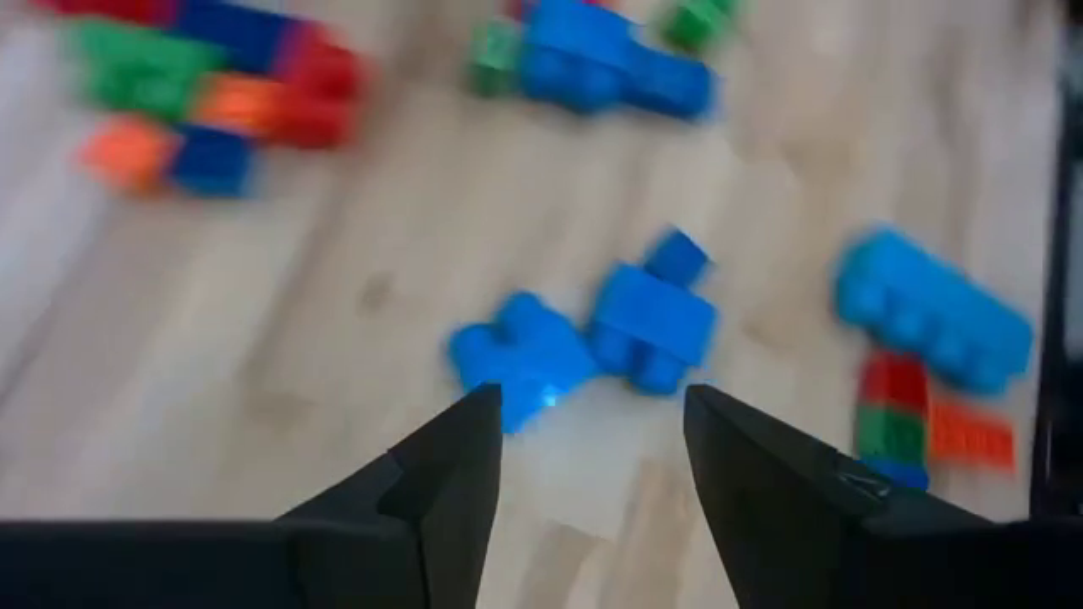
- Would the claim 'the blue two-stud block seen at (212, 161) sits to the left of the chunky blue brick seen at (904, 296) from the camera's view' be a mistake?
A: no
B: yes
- A
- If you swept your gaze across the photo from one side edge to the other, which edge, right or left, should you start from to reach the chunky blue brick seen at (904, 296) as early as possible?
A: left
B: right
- B
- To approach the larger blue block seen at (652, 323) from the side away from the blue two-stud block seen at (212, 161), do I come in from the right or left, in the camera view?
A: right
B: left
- A
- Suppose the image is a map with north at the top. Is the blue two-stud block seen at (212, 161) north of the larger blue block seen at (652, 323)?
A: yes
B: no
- A
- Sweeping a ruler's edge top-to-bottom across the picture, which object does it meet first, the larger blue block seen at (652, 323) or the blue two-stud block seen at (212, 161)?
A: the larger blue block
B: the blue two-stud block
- B
